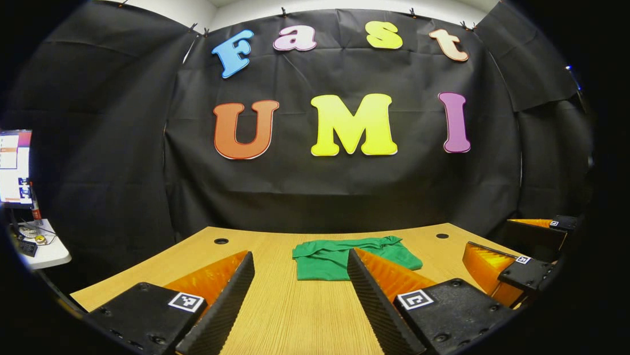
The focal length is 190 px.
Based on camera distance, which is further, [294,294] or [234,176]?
[234,176]

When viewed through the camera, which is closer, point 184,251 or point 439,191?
point 184,251

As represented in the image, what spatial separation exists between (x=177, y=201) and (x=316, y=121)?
758 millimetres

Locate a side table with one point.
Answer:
(49, 253)

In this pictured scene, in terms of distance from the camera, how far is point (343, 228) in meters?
0.706

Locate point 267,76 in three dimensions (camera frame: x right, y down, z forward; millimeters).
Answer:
(-210, -513, 688)

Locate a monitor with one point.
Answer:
[12, 164]

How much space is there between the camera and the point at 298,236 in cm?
65.9

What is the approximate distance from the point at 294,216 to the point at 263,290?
40.0 centimetres

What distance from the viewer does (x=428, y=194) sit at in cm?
67.1

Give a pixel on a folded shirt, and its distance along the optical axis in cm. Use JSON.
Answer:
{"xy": [335, 256], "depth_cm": 49.9}

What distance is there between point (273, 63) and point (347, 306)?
1.017 metres

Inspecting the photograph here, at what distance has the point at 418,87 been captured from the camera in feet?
2.044

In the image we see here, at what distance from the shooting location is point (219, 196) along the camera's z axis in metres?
0.702

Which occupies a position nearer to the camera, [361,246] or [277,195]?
[361,246]

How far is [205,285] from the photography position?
0.263ft

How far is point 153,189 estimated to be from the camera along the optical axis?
0.573 meters

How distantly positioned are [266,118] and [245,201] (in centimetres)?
40.2

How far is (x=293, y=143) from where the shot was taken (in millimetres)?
705

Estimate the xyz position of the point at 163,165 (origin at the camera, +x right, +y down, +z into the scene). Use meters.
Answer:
(-0.691, -0.055, 0.624)
